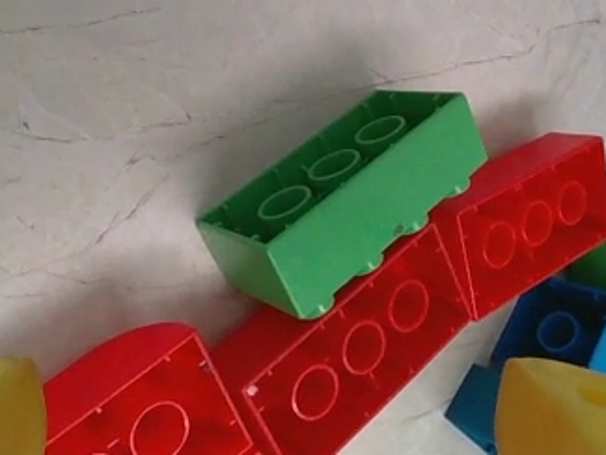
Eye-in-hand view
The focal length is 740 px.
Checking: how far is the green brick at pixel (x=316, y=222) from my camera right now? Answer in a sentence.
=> From the viewpoint of this photo, the green brick at pixel (x=316, y=222) is 15.2 cm away.
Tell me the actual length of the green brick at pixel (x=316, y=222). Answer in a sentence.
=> The longest side of the green brick at pixel (x=316, y=222) is approximately 6.8 cm.
